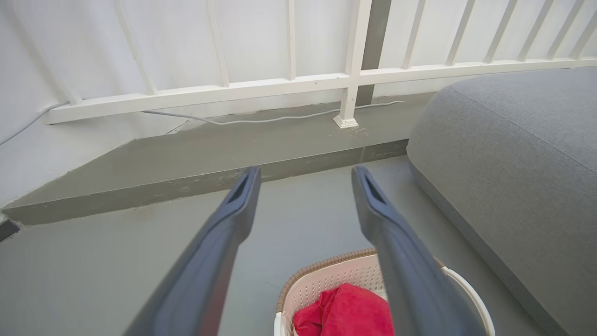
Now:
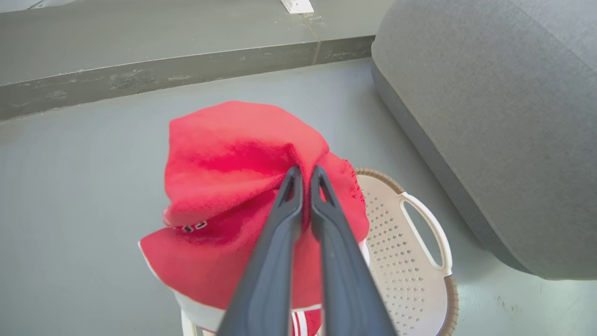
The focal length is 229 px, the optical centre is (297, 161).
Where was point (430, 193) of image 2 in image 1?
[483, 276]
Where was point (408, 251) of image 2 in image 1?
hidden
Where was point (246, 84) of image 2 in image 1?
[308, 180]
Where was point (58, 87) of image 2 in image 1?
[186, 184]
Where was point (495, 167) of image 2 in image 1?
[527, 245]
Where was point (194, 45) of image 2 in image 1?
[274, 155]
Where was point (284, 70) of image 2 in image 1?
[337, 168]
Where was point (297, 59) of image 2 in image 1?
[347, 160]
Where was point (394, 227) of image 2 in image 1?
hidden
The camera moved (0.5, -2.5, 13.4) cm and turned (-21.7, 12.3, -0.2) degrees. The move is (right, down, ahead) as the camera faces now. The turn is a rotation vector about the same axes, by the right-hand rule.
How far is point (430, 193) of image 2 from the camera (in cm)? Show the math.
Same point in image 1: (483, 276)
Lens distortion: too large to triangulate
Depth ≈ 48.2 cm
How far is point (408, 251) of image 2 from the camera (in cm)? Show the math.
Same point in image 1: hidden, so can't triangulate
Depth ≈ 31.5 cm
